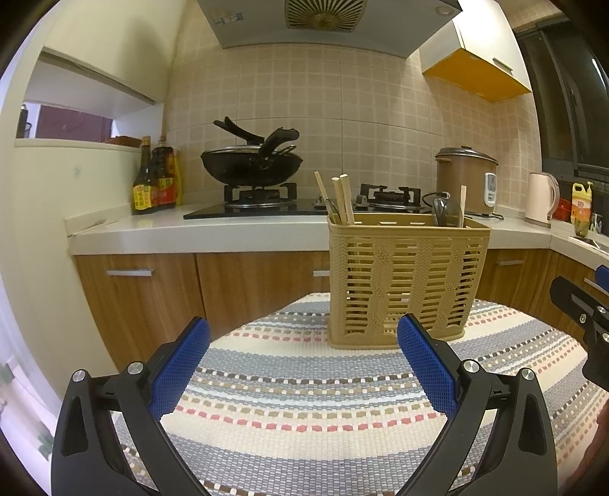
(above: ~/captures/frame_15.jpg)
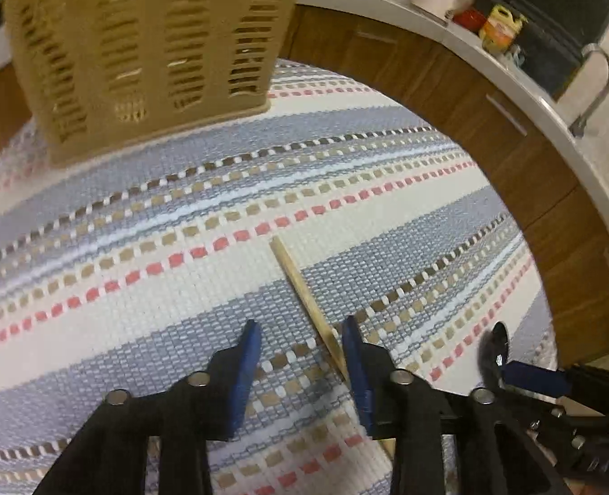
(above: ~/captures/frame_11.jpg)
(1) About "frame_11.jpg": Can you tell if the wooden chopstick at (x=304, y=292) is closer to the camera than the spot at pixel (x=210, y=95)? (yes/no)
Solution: Yes.
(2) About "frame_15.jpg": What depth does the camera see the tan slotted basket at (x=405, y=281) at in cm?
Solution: 21.7
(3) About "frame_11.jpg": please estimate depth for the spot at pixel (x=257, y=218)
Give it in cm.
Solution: 14.8
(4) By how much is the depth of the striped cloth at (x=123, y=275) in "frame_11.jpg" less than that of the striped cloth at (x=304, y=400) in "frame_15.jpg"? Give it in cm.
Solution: 7.2
